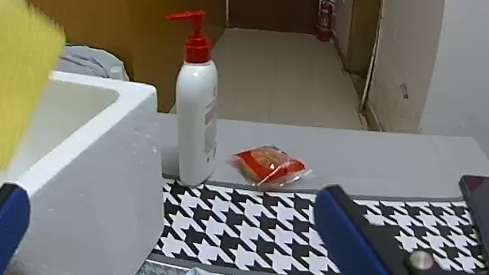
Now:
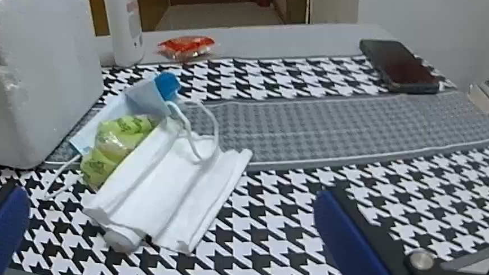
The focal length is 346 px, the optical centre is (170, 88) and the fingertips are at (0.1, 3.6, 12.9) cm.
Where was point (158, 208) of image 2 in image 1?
out of view
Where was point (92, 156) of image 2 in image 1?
out of view
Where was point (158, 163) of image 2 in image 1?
out of view
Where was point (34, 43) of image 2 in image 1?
[79, 225]
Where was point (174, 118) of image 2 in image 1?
out of view
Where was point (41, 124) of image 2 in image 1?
out of view
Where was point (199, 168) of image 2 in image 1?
out of view
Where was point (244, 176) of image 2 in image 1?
out of view
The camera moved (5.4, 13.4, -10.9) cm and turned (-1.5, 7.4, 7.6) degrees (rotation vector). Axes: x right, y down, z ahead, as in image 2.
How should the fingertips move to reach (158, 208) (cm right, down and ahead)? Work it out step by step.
Match in image 1: out of view, so can't triangulate
Depth by eye ≈ 23.2 cm
Right of the camera ≈ -0.8 cm
Down from the camera ≈ 8.4 cm
Offset = (right, down, depth) - fingertips = (-0.8, 8.4, 23.2) - (0.1, 3.6, 12.9) = (-0.9, 4.8, 10.3) cm
Is that point where the fingertips would close? no
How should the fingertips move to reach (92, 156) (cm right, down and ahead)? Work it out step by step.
Match in image 1: out of view, so can't triangulate
Depth by eye ≈ 28.0 cm
Right of the camera ≈ -6.6 cm
Down from the camera ≈ 5.8 cm
Offset = (right, down, depth) - fingertips = (-6.6, 5.8, 28.0) - (0.1, 3.6, 12.9) = (-6.7, 2.2, 15.1) cm
Is that point where the fingertips would close? no
